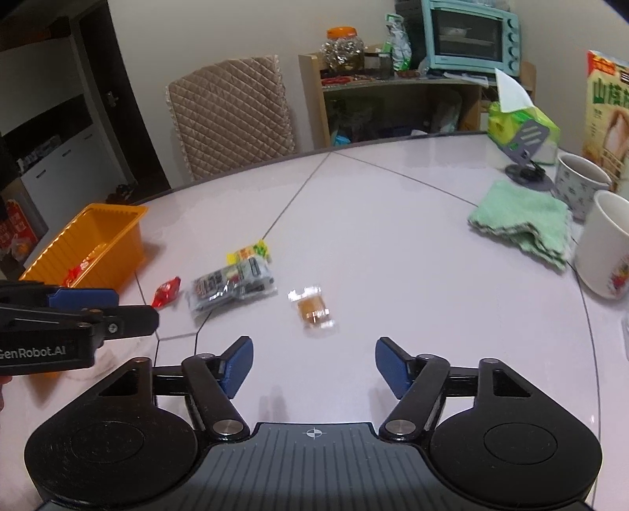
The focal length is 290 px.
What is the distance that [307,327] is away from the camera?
24.5cm

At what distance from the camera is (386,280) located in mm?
266

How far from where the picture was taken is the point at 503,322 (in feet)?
0.692

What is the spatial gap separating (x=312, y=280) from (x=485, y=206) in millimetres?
216

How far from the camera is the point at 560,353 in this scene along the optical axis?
17.5 cm

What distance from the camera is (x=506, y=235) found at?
267mm

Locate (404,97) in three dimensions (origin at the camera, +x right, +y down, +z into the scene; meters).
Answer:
(0.409, -0.794, 1.124)

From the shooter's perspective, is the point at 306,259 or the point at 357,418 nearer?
the point at 357,418

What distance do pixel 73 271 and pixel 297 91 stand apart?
1120mm

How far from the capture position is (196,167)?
1.019 metres

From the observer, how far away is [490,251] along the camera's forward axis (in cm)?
26.9

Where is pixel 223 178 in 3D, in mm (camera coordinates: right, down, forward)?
(-166, -169, 494)

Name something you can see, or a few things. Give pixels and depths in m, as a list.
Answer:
- tabletop [393,220]: 0.328 m

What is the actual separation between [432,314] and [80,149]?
2958mm

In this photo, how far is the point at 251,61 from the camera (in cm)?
81.0

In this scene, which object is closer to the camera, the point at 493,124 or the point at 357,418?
the point at 357,418

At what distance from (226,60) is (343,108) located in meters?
0.550

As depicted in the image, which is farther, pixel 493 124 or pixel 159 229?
pixel 493 124
